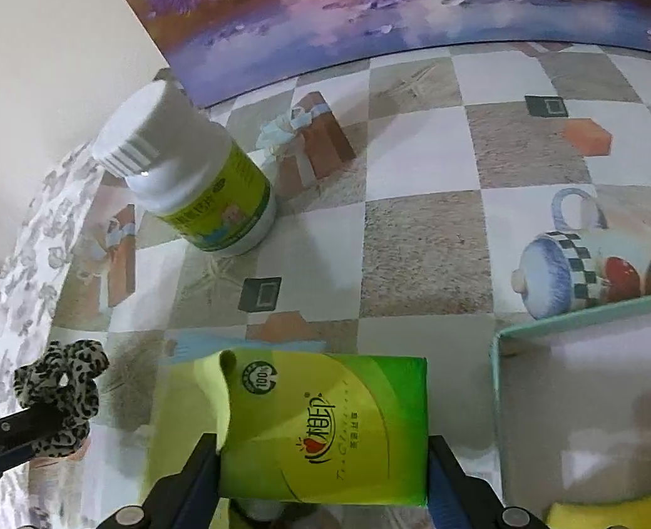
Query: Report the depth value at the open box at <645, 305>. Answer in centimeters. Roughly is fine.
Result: 11 cm
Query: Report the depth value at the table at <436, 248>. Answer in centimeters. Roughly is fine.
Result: 18 cm
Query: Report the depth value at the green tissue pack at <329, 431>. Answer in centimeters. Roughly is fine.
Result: 10 cm
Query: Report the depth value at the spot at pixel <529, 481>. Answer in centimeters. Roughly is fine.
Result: 12 cm
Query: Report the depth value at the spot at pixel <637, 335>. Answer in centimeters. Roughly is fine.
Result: 12 cm
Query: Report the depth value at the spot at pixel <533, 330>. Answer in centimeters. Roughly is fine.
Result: 12 cm
